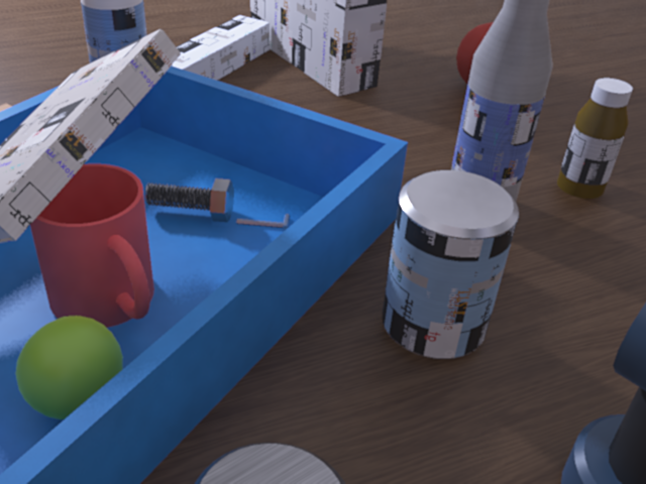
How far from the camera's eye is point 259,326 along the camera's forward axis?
0.45 meters

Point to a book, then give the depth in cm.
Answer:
(48, 148), 41.0 cm

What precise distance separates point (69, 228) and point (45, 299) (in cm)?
9.9

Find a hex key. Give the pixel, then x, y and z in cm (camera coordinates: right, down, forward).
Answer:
[265, 223], at (-4.8, -1.6, 58.6)

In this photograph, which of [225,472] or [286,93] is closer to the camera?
[225,472]

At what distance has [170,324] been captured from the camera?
19.25 inches

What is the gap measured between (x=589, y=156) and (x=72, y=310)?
45.5 cm

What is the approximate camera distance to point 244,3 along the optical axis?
1.04m

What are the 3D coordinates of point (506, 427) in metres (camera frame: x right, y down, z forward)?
(0.113, 0.115, 0.440)

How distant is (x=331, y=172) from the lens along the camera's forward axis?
0.61 m

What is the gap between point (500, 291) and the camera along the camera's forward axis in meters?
0.54

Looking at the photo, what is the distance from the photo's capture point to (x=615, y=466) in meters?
0.38

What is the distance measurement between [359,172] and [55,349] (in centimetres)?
25.4

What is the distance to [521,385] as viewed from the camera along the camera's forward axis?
1.537ft

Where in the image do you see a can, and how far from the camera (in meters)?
[446, 262], 0.429 meters

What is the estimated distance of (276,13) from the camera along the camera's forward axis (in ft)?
2.84

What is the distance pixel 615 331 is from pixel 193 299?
1.006ft

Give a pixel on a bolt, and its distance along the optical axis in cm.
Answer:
(195, 198), 58.1 cm

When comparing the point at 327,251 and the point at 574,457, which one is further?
the point at 327,251

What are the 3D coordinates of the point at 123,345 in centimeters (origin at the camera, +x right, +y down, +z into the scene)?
(-13.5, 7.0, 47.0)

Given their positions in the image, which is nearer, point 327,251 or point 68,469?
point 68,469
